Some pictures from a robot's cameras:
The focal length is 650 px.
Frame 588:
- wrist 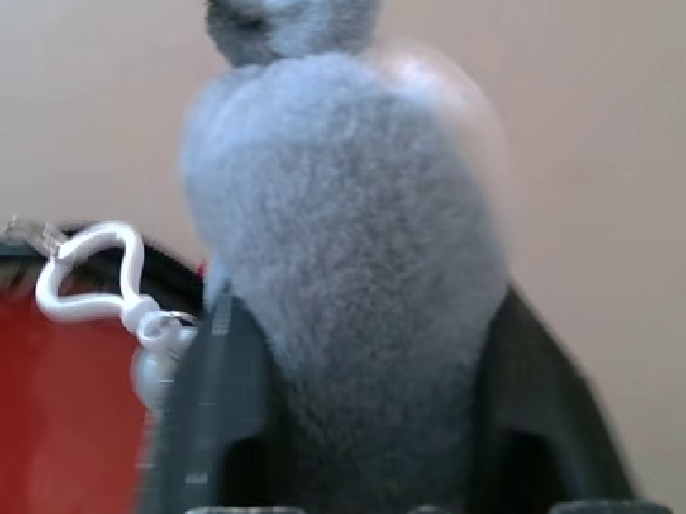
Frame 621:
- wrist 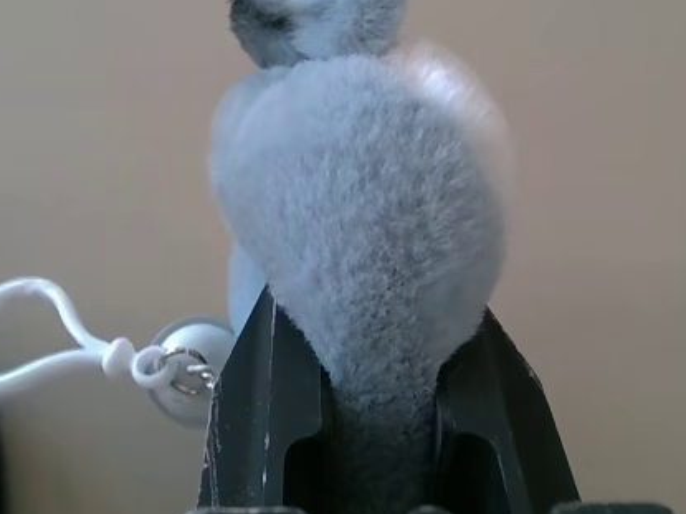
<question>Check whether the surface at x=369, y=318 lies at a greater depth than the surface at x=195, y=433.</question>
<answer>no</answer>
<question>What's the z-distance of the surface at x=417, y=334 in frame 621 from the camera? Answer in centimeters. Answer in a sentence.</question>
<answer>Its depth is about 8.9 cm.</answer>
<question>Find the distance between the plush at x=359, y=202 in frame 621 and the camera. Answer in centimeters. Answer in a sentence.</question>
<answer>That's 8.6 cm.</answer>
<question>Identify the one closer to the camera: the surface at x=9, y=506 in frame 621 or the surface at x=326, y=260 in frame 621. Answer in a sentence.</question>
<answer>The surface at x=326, y=260 in frame 621 is the nearer one.</answer>
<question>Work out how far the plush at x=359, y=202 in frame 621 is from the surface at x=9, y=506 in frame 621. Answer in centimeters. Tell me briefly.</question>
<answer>Around 10.5 cm, point to point.</answer>
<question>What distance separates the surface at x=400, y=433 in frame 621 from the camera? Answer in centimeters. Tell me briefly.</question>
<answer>Looks like 9.2 cm.</answer>
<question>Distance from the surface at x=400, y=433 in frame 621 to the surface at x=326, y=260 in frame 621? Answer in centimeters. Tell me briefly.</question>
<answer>Roughly 2.7 cm in a straight line.</answer>
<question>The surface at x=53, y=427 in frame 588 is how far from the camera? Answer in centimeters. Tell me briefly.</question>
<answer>About 15.4 cm.</answer>
